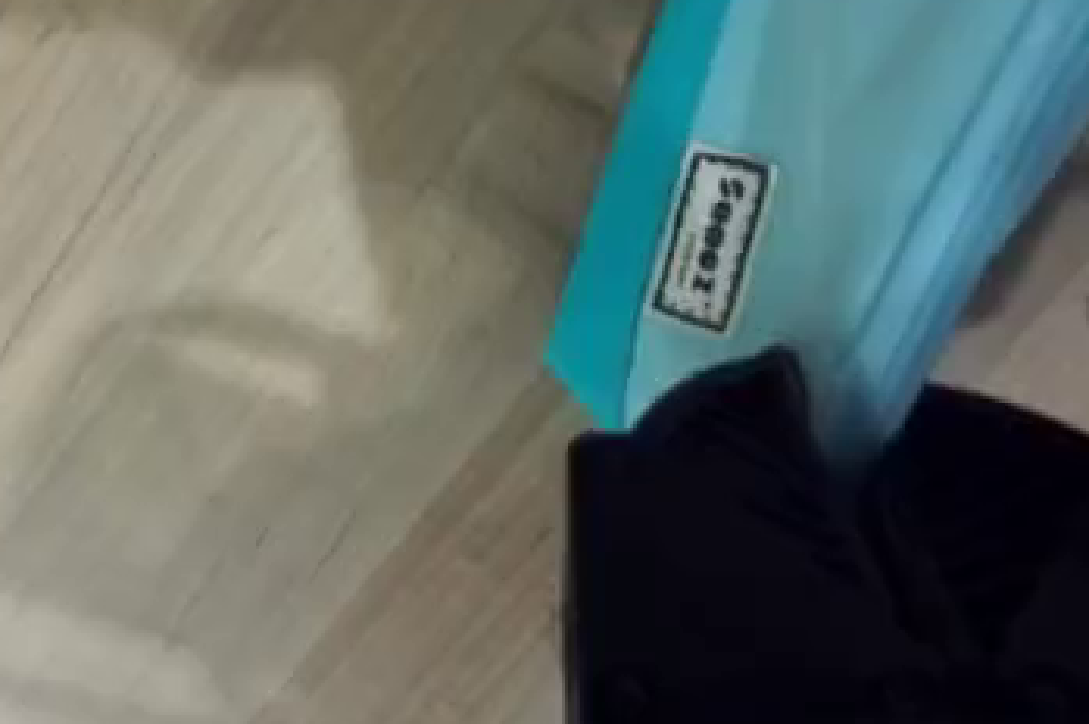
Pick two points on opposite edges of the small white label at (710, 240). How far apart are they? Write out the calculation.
Actual span ≈ 3.4 cm
Endpoints: (688, 322), (735, 153)
Span in pixels = sqrt((735 - 688)^2 + (322 - 153)^2) = 175 px
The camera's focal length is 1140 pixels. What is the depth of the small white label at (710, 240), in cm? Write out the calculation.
Distance = focal length * actual span / span in pixels = 1140 * 3.4 / 175 = 22.1 cm
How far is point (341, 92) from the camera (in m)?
0.235
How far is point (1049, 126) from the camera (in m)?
0.172
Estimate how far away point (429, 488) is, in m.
0.257
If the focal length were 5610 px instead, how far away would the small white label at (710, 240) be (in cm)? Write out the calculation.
Distance = focal length * actual span / span in pixels = 5610 * 3.4 / 175 = 109.0 cm
